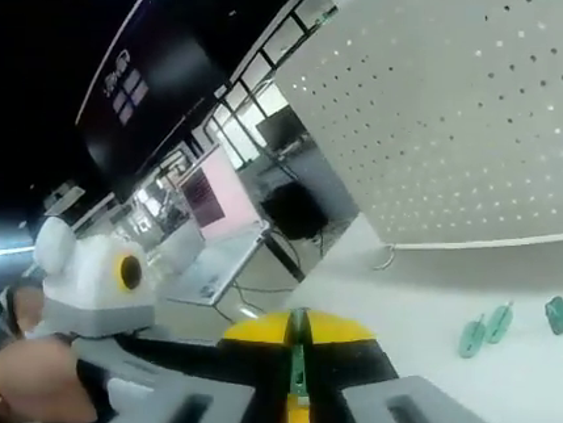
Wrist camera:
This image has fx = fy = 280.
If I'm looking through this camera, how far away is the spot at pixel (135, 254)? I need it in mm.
164
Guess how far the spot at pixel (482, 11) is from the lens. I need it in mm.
149
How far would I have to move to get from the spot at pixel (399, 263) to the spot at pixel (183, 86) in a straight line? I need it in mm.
555
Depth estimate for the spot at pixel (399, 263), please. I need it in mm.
439
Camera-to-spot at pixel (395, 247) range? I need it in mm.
479
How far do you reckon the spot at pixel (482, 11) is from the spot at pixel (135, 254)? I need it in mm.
342
